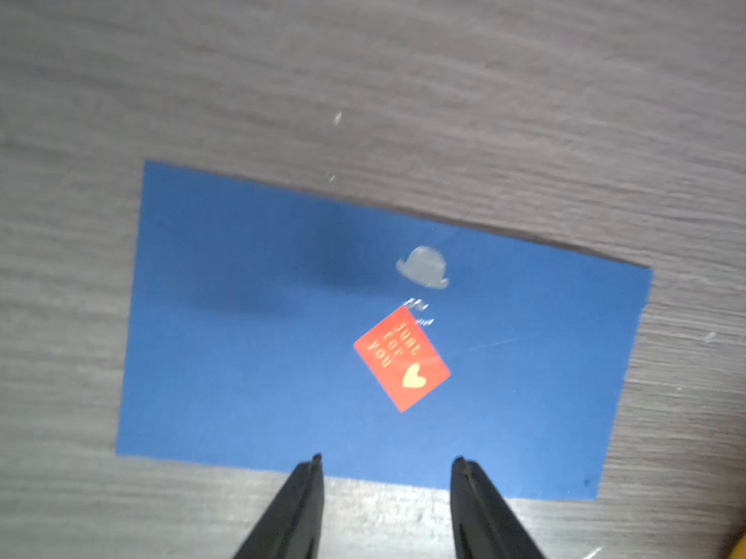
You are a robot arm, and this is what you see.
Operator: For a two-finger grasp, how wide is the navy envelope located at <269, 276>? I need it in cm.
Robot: 10.9 cm
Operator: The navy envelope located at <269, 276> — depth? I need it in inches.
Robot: 5.4 in
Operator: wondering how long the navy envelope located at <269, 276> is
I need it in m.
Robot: 0.218 m
